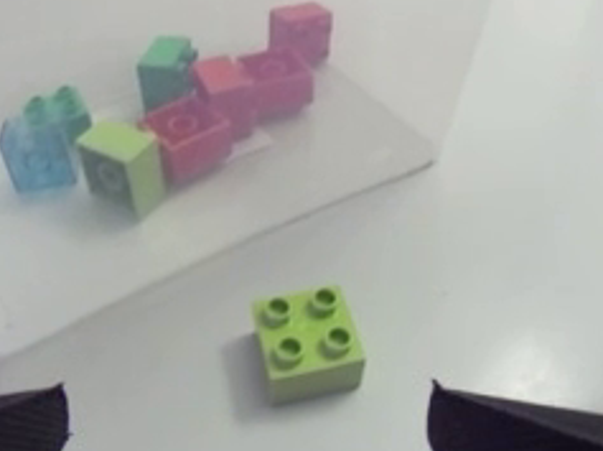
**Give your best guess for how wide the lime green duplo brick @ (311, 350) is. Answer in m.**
0.032

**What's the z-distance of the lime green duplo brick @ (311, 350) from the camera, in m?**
0.184

